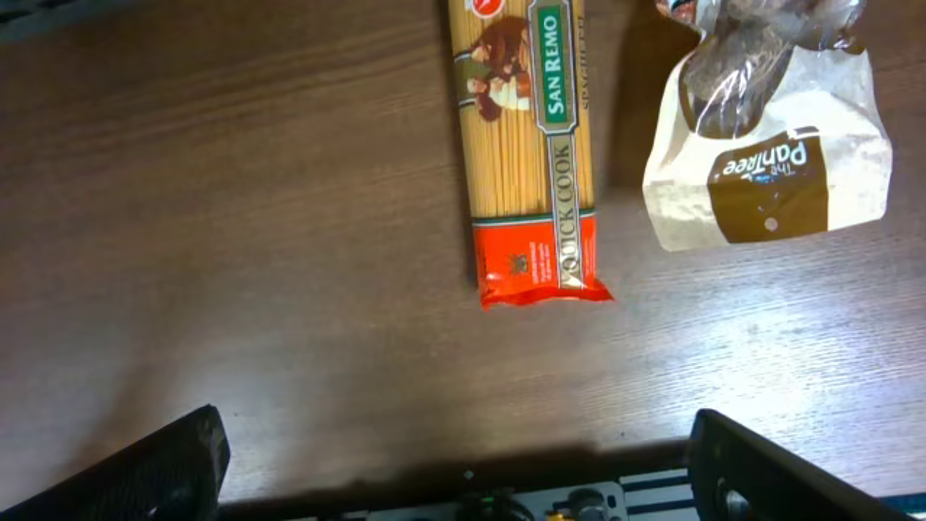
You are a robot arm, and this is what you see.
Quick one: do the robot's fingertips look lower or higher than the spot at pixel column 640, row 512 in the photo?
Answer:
The robot's fingertips are higher in the photo.
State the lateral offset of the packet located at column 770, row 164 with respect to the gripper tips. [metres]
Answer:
Roughly 0.192 metres to the right.
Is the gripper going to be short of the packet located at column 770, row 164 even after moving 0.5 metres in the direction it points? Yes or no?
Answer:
No.
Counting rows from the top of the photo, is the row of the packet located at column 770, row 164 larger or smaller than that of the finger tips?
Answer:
The row number is smaller for the packet located at column 770, row 164.
